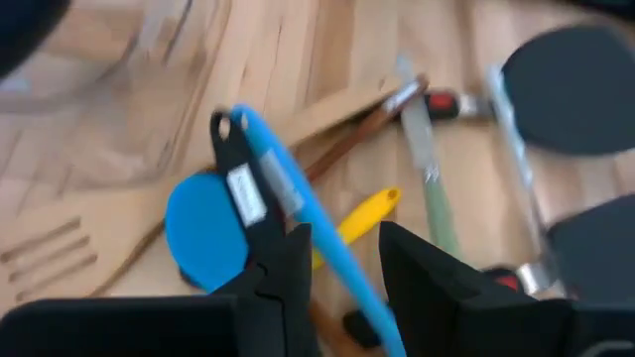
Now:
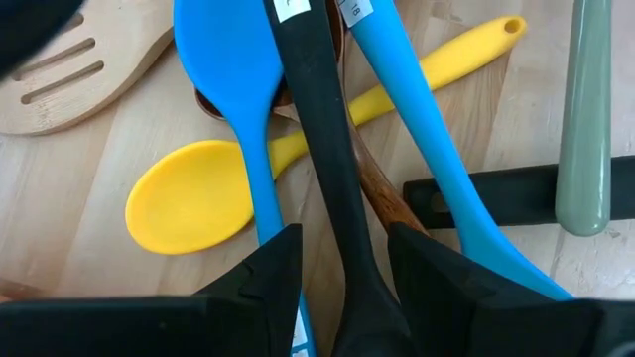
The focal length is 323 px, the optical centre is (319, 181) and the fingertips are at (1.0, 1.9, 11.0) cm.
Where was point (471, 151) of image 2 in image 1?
[381, 284]
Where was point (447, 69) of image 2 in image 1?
[358, 228]
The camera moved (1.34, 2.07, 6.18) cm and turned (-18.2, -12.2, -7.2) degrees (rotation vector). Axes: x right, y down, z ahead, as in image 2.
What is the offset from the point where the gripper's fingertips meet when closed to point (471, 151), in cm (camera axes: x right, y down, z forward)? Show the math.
Same point in image 1: (381, 284)
Lens distortion: small
Without the rotation = (381, 284) rotated by (18.2, 12.2, 7.2) degrees = (444, 192)
Disparity in y = 192 − 151 = 41 px
Pixels from centre = 192 − 181 = 11 px
Depth = (focal length × move down − pixels from centre × move ahead) ÷ disparity = (323 × 2.07 − 11 × 6.18) ÷ 41 = (668.61 − 67.98) ÷ 41 = 600.63 ÷ 41 = 14.6 cm
Right of the camera = (x − centre x) × depth ÷ focal length = (471 − 319) × 14.6 ÷ 323 = 6.9 cm
Down from the camera = (y − centre y) × depth ÷ focal length = (151 − 181) × 14.6 ÷ 323 = -1.4 cm
From the fingertips = (right, down, depth) − fingertips = (6.9, -1.4, 14.6) − (1.0, 1.9, 11.0) = (5.9, -3.3, 3.6) cm
Between the fingers? no
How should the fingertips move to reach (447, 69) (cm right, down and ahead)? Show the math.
Same point in image 1: (358, 228)
Lens distortion: small
Without the rotation = (358, 228) rotated by (18.2, 12.2, 7.2) degrees = (431, 134)
Disparity in y = 134 − 69 = 65 px
Pixels from centre = 134 − 181 = -47 px
Depth = (focal length × move down − pixels from centre × move ahead) ÷ disparity = (323 × 2.07 − (-47) × 6.18) ÷ 65 = (668.61 − (-290.46)) ÷ 65 = 959.07 ÷ 65 = 14.8 cm
Right of the camera = (x − centre x) × depth ÷ focal length = (447 − 319) × 14.8 ÷ 323 = 5.9 cm
Down from the camera = (y − centre y) × depth ÷ focal length = (69 − 181) × 14.8 ÷ 323 = -5.1 cm
From the fingertips = (right, down, depth) − fingertips = (5.9, -5.1, 14.8) − (1.0, 1.9, 11.0) = (4.9, -7.0, 3.8) cm
Between the fingers? no
